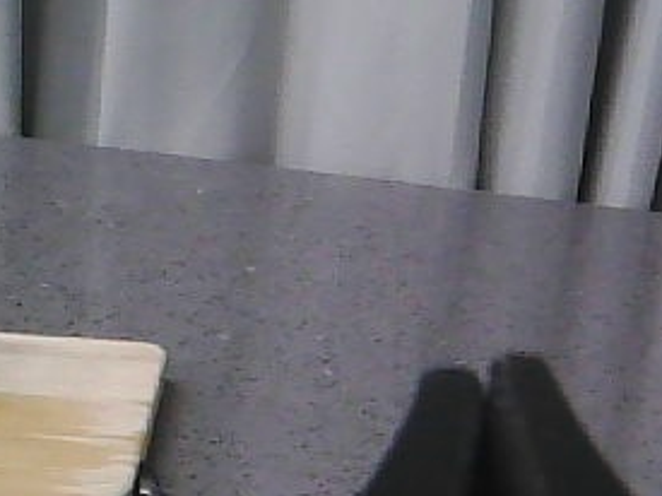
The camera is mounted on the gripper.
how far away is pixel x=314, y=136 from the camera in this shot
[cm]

80.3 cm.

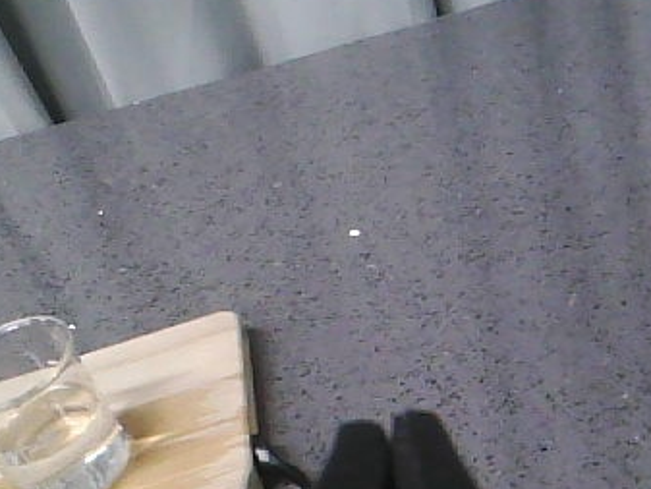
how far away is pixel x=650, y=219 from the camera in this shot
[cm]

44.1 cm.

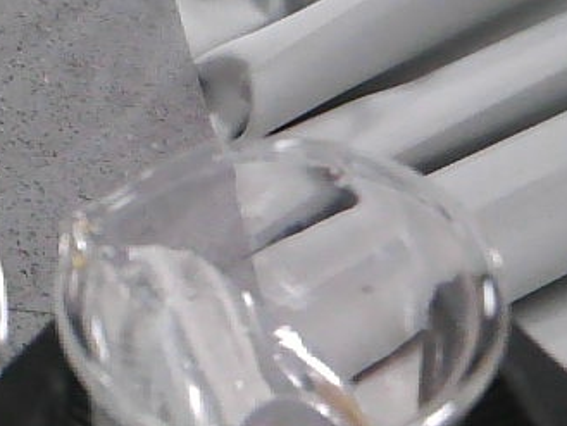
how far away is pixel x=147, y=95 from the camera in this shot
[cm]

61.4 cm.

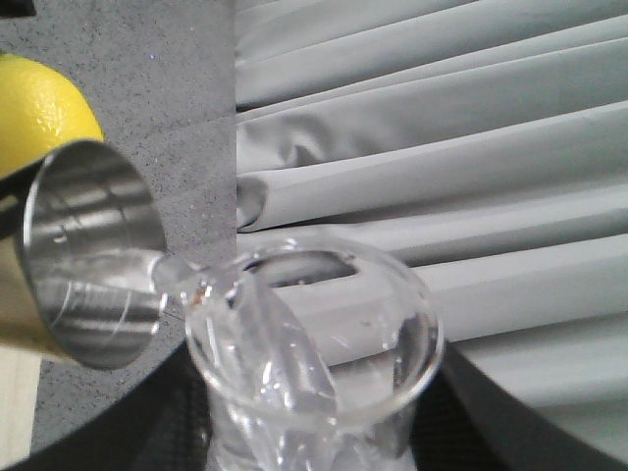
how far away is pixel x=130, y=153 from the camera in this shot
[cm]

45.7 cm.

